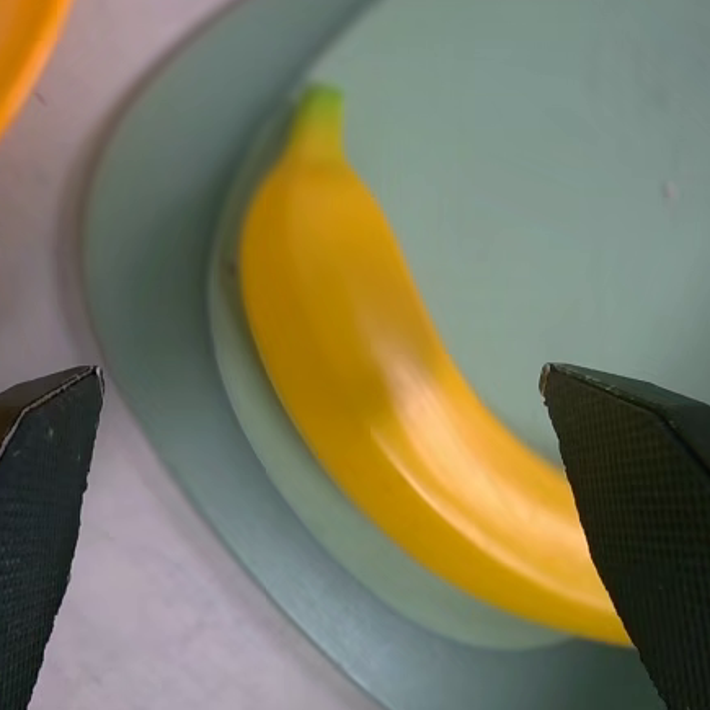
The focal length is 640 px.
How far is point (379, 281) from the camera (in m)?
0.131
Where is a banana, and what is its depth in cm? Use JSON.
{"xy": [376, 397], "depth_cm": 12.6}
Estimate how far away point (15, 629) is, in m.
0.069
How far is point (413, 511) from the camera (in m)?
0.130
